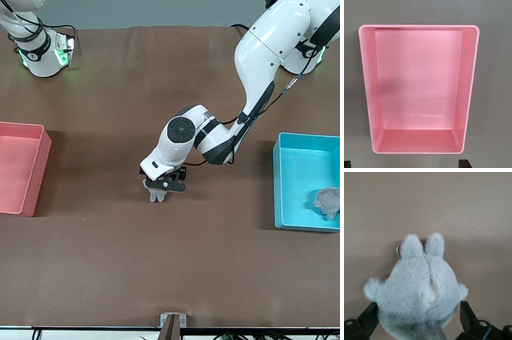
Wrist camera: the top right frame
Prompt: I'd like to know the vertical offset, gripper frame, from my fingers' line to the pink bin at (419, 90).
(A) down by 3.9 cm
(B) up by 3.9 cm
Response: B

Prompt: How far must the arm move sideways so the gripper is aligned with the pink bin at (419, 90)? [cm]
Response: Right by 2.0 cm.

Prompt: How far ahead of your fingertips is the pink bin at (419, 90), counting only the way the gripper faces?
(A) 35.7 cm
(B) 16.7 cm
Response: A

